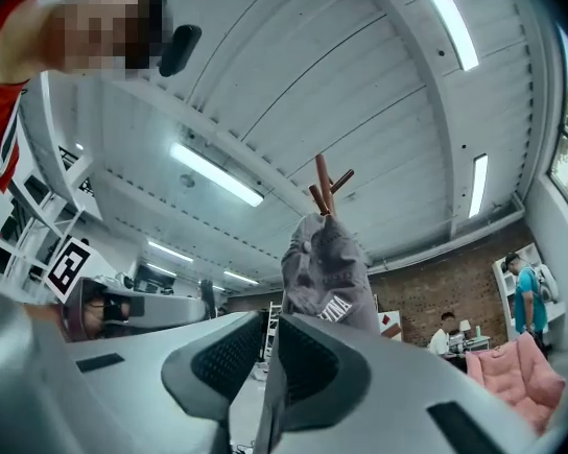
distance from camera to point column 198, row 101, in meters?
~1.23 m
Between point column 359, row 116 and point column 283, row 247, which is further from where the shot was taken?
point column 283, row 247
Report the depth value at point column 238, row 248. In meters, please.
~3.78 m
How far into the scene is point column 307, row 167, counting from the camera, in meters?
~1.88 m
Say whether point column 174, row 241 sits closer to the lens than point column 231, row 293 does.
yes
